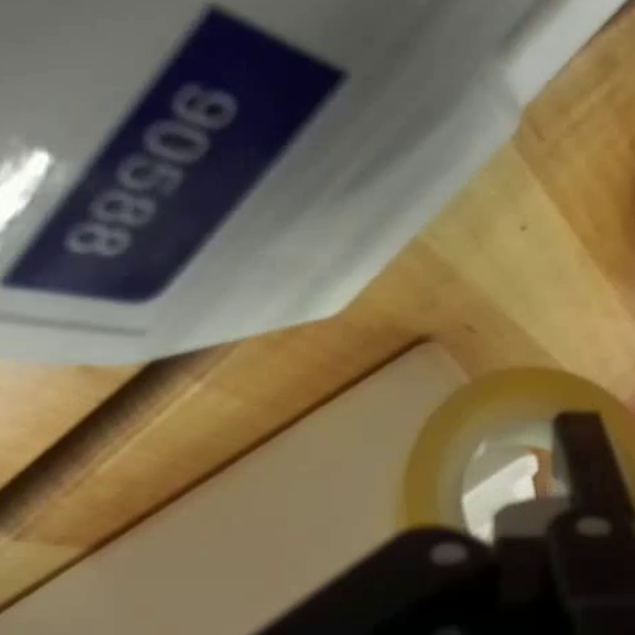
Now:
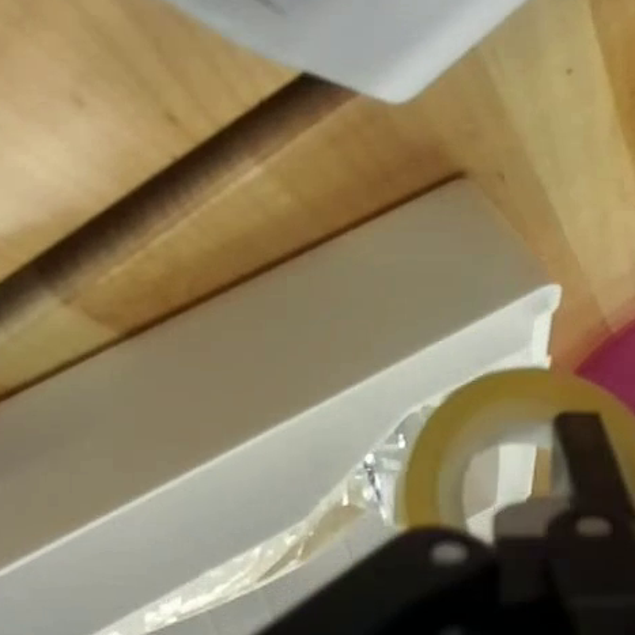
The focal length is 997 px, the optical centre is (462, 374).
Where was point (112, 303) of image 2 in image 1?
[68, 528]
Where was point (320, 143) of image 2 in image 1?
[260, 350]
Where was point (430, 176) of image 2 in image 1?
[390, 347]
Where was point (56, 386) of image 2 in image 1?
[24, 611]
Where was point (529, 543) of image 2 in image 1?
on the gripper
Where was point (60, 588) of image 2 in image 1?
out of view
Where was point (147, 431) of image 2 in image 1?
out of view
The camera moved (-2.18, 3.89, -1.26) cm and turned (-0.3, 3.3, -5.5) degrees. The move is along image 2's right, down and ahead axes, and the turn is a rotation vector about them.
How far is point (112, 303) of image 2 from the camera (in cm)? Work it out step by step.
In image 1: (68, 528)
Lens distortion: small
With the camera's turn undone = (68, 528) rotated by (0.3, -3.3, 5.5) degrees = (-13, 484)
Parallax in y = 484 - 303 = 181 px
Pixels from centre = 484 - 374 = 110 px
Depth = (focal length * move down - pixels from centre * move ahead) / parallax = (997 * 3.89 - 110 * (-1.26)) / 181 = (3878.33 - (-138.6)) / 181 = 4016.93 / 181 = 22.2 cm
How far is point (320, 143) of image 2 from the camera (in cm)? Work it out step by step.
In image 1: (260, 350)
Lens distortion: small
With the camera's turn undone = (260, 350) rotated by (0.3, -3.3, 5.5) degrees = (203, 322)
Parallax in y = 322 - 143 = 179 px
Pixels from centre = 322 - 374 = -52 px
Depth = (focal length * move down - pixels from centre * move ahead) / parallax = (997 * 3.89 - (-52) * (-1.26)) / 179 = (3878.33 - 65.52) / 179 = 3812.81 / 179 = 21.3 cm
